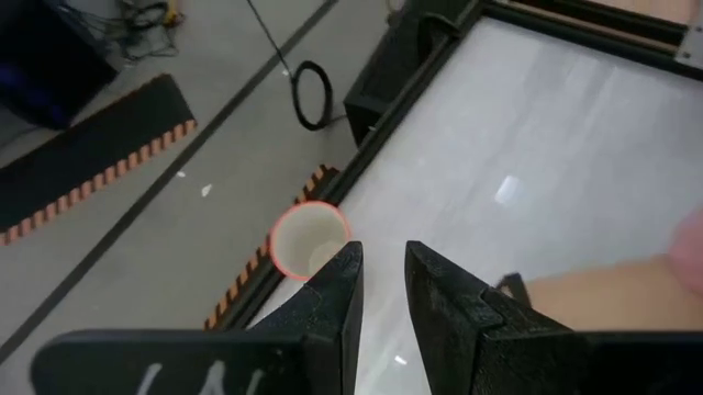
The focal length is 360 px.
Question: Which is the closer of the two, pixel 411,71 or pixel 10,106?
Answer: Pixel 411,71

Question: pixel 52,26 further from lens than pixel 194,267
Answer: Yes

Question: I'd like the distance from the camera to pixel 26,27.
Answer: 1.66 m

